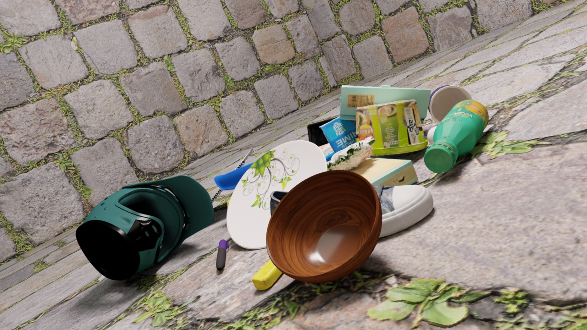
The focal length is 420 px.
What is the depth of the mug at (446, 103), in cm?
91.2
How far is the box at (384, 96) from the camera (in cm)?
91.3
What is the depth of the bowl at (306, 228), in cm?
51.2
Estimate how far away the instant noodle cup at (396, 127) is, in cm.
83.6
